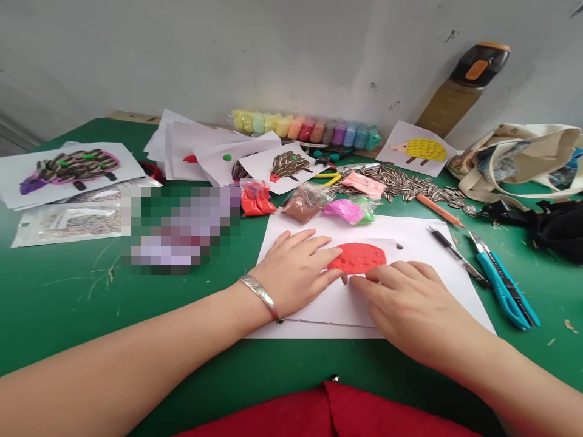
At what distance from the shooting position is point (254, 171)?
33.7cm

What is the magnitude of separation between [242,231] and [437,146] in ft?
1.466

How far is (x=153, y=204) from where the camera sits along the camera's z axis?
1.119 feet

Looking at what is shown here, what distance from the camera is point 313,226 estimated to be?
0.293 m

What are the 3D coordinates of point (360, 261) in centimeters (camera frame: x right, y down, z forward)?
(9.8, 8.0, 25.1)

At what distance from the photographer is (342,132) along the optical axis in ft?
1.272

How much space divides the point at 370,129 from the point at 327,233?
1.103 feet

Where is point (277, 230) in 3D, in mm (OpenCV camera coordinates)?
(-19, 24, 293)

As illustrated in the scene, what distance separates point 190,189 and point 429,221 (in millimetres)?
426

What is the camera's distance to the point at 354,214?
27.3cm

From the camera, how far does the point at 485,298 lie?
0.687 feet

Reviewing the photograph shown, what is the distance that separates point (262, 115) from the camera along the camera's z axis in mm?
398

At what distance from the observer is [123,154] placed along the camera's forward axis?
14.00 inches

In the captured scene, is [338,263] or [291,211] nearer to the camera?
[338,263]

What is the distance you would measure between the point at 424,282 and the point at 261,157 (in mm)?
341

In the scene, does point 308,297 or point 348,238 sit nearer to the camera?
point 308,297

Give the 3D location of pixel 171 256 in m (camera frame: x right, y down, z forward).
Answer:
(-0.152, 0.066, 0.278)

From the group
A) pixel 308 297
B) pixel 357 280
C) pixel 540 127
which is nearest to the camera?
pixel 308 297

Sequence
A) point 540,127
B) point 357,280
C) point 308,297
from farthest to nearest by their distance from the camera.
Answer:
1. point 540,127
2. point 357,280
3. point 308,297

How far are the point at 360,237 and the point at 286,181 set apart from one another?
18.7 cm

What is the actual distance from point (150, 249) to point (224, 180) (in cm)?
16.7

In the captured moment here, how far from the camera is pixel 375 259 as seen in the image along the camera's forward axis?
0.251 metres

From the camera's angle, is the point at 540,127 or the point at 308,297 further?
the point at 540,127
